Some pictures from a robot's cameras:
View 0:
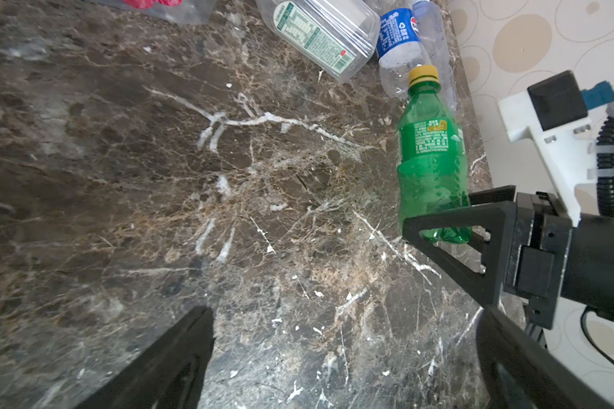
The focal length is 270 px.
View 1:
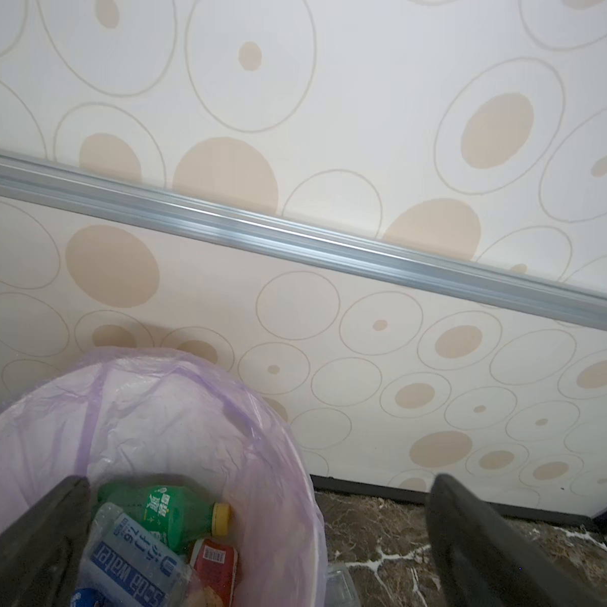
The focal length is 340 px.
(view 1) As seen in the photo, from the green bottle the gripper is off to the right.
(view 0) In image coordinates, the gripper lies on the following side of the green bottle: left.
